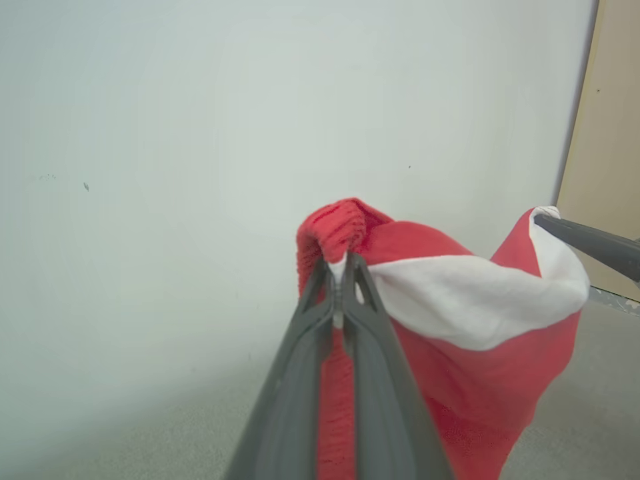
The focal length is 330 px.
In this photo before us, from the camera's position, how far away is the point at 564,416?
0.352 metres

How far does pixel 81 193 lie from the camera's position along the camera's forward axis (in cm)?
41.0

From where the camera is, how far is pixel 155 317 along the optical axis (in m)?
0.495

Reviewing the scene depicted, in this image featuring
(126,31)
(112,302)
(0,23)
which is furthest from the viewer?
(112,302)

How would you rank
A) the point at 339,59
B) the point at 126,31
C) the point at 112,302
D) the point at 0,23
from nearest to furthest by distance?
the point at 0,23
the point at 126,31
the point at 112,302
the point at 339,59

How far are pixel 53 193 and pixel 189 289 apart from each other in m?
0.214

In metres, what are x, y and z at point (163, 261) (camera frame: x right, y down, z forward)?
(-0.231, 0.032, 0.485)

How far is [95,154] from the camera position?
40.9 centimetres

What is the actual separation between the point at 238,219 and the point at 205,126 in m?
0.147

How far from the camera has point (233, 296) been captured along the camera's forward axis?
0.562 meters

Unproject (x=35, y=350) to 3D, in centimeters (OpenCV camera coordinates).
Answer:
(-37.0, 14.3, 41.4)

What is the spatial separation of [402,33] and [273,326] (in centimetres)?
61.3

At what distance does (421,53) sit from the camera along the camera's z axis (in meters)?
0.658

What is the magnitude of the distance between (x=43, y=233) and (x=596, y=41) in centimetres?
137.3

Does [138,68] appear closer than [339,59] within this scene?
Yes

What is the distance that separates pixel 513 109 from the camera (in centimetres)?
90.2

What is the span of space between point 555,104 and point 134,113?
1223 mm

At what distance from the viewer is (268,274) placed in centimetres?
59.3

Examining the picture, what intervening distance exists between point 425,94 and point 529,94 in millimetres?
470

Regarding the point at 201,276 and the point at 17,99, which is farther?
the point at 201,276

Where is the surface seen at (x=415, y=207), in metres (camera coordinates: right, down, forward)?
(0.229, -0.078, 0.776)

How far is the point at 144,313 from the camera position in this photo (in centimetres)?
48.4

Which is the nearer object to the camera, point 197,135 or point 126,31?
point 126,31
